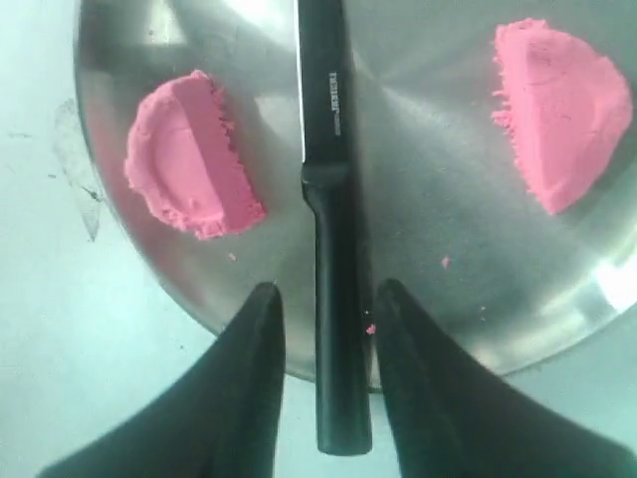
Q1. Can you estimate how long the pink dough near <567, 115> is (centimeters)? Round it.
A1. Approximately 6 centimetres.

Q2. I'd like to know which is nearer the camera: the pink dough near <567, 115> or the black knife.
A2. The pink dough.

